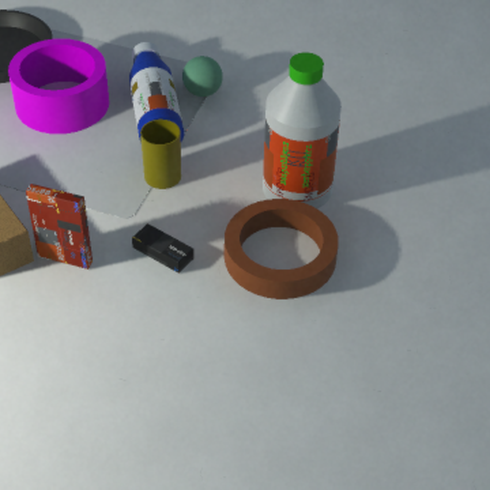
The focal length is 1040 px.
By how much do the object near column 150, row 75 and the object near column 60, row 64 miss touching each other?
0.023 m
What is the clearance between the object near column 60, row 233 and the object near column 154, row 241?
0.039 m
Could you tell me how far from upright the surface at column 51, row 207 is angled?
0 degrees
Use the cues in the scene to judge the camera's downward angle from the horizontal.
47 degrees
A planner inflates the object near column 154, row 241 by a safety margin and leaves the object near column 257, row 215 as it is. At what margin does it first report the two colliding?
0.028 m
